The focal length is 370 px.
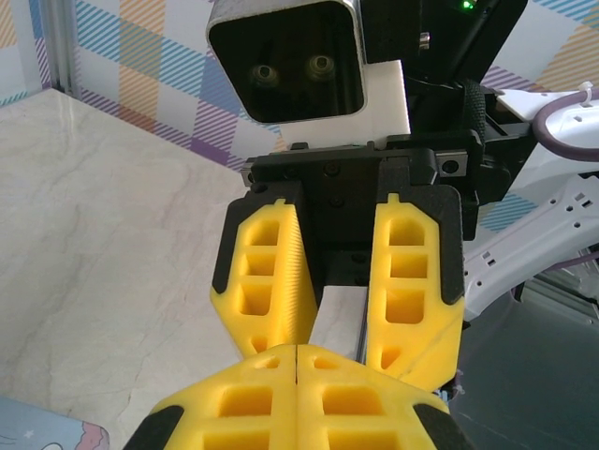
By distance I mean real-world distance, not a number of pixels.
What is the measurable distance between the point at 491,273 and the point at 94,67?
81.5cm

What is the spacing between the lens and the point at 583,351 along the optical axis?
0.678 m

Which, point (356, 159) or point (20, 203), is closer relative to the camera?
point (356, 159)

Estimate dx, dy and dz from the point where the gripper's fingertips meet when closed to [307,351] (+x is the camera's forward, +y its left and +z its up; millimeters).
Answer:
(-8, -2, 6)

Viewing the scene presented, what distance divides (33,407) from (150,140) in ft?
1.723

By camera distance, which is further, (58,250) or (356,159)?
(58,250)

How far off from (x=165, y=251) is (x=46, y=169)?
243mm

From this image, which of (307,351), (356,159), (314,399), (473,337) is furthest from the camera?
(473,337)

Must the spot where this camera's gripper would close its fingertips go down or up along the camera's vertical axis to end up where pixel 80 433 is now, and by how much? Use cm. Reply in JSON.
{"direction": "down", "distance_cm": 13.1}

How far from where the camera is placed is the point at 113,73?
0.750 m

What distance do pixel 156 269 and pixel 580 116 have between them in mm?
488

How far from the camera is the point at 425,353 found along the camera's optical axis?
94 millimetres

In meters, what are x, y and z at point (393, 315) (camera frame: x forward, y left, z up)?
(0.108, -0.029, -0.026)

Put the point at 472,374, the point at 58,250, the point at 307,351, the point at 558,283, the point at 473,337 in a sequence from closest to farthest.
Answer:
the point at 307,351, the point at 58,250, the point at 472,374, the point at 473,337, the point at 558,283

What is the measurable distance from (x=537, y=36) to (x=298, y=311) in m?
0.638

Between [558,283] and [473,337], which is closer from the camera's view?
[473,337]

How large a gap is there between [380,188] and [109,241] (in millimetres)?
491

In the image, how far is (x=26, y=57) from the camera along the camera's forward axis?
2.238ft

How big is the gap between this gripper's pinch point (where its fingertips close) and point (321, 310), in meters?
0.470

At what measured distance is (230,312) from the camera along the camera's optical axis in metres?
0.113

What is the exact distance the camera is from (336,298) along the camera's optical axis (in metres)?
0.579

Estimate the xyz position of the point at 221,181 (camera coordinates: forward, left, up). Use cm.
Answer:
(69.1, 13.7, 8.4)

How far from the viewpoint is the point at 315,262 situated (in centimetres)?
15.8

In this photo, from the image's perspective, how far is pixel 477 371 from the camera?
56.4 cm

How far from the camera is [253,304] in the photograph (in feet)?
0.390

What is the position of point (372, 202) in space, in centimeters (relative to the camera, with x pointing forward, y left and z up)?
(14.5, -3.1, 0.9)

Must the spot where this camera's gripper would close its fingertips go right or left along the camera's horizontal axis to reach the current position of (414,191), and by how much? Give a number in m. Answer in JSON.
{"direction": "right", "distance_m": 0.039}
